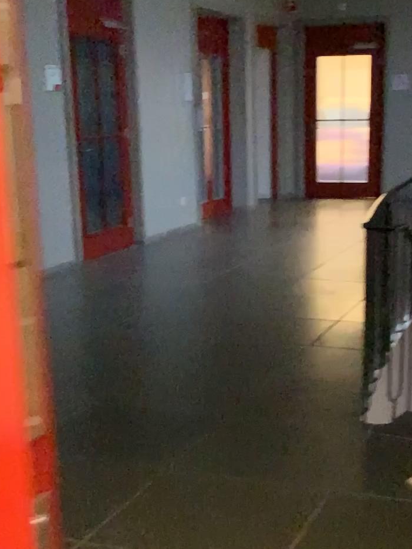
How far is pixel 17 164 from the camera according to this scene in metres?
0.57

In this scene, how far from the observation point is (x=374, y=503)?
11.1ft

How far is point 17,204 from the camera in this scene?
547 mm

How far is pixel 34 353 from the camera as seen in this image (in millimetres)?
545

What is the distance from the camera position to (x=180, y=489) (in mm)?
3516
